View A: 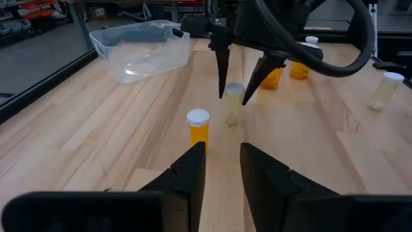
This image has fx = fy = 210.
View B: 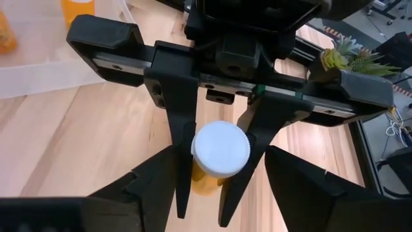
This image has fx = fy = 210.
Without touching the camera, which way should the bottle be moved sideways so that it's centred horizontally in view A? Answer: Left
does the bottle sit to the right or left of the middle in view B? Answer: Left
